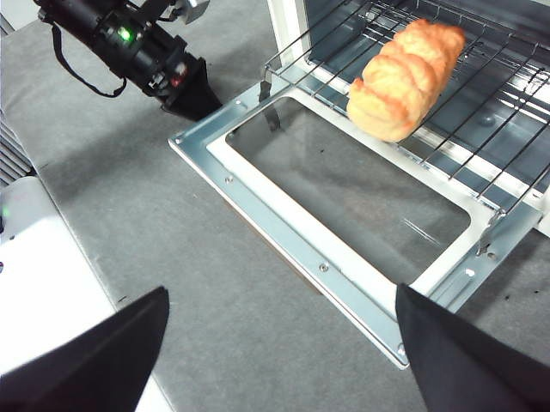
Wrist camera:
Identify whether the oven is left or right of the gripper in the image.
right

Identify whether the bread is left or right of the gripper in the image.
right

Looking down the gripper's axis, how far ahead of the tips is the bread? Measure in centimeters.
18.4

